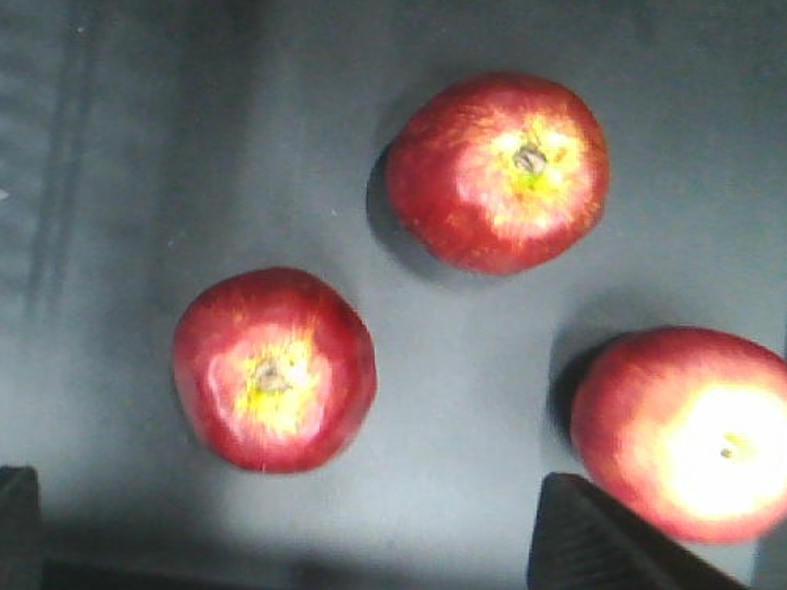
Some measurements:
If the end effector wanted to touch the dark red apple at pixel (499,167), how should it shift along each of its own axes?
[a] 0.065 m to the right / 0.030 m down / 0.152 m forward
[b] 0.065 m to the right / 0.030 m up / 0.152 m forward
[c] 0.065 m to the left / 0.030 m down / 0.152 m forward
[d] 0.065 m to the left / 0.030 m up / 0.152 m forward
[b]
How far do I need to slide sideways to line up with the freer red apple at pixel (683,416)?
[a] 0.127 m to the right
[b] 0.127 m to the left
[a]
